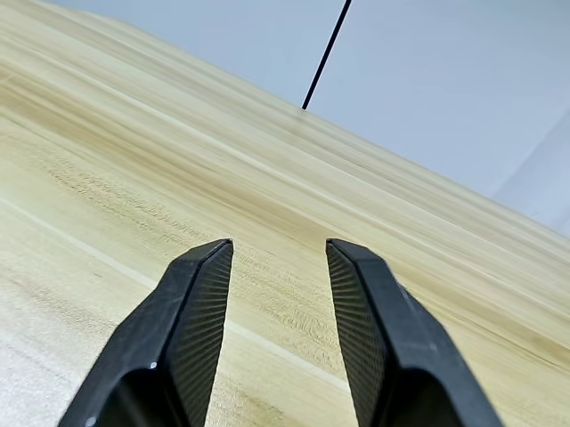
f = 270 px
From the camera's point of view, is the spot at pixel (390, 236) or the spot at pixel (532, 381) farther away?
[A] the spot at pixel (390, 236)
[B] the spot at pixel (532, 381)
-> A
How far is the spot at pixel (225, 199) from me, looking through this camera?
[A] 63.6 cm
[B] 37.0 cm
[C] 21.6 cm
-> C
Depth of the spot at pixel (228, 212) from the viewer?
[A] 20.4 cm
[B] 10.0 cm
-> A
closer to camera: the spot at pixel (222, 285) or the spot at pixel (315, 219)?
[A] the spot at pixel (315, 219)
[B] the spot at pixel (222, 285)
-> B
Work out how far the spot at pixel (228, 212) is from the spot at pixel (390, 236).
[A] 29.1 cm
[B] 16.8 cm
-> B
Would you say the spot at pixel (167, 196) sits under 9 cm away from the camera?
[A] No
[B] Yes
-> A
